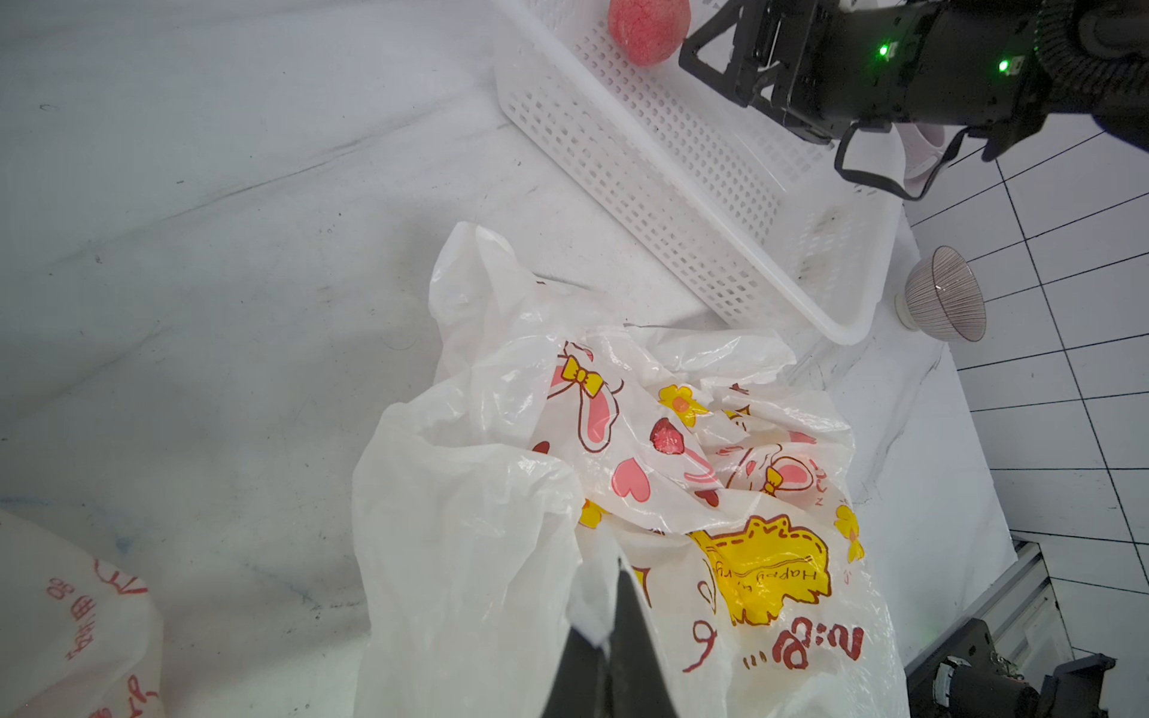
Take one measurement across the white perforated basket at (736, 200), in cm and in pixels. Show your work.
Physical size ≈ 32.7 cm
Edges: (495, 46), (878, 300)
Size in pixels = √((878 - 495)² + (300 - 46)²) = 460 px
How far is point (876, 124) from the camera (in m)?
0.252
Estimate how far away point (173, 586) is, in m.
0.183
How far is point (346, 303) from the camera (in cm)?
23.7
